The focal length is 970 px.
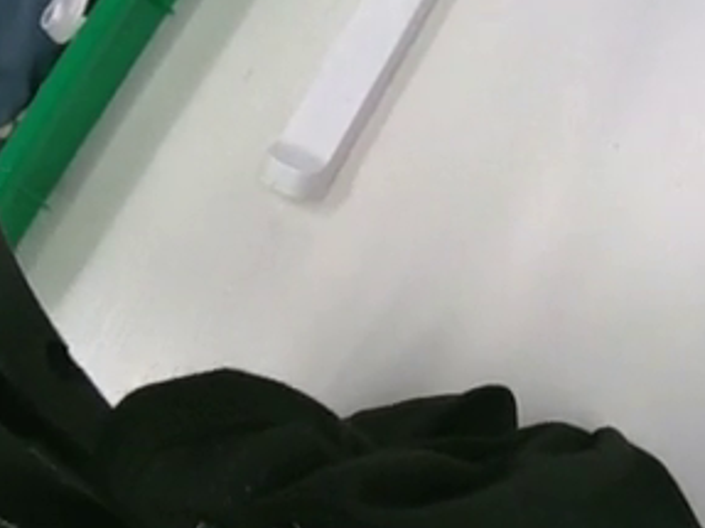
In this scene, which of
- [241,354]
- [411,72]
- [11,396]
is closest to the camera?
[11,396]

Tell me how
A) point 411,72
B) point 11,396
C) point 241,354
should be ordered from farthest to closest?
point 411,72
point 241,354
point 11,396

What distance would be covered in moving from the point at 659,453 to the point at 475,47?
0.22 m

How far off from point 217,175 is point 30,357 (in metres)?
0.34

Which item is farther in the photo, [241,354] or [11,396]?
[241,354]

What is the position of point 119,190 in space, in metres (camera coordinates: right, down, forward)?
(-0.125, -0.039, 0.513)

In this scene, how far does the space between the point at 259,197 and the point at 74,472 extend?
13.33 inches

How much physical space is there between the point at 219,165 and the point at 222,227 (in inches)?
1.34

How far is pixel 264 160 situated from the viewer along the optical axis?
49.7 cm

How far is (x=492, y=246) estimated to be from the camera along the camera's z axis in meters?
0.47

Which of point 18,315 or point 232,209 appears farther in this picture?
point 232,209

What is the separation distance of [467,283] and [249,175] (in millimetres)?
126

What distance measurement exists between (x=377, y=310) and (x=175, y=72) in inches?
6.88

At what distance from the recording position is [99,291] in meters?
0.50

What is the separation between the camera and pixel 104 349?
487 millimetres

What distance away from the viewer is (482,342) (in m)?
0.46

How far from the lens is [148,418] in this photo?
17.4cm

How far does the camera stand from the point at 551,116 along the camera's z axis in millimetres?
492

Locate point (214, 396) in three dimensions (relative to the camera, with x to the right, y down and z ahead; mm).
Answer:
(-26, 25, 176)

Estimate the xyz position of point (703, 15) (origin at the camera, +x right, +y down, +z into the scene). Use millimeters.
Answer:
(168, -117, 497)

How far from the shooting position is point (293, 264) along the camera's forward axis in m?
0.49

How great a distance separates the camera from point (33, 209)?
1.662 feet
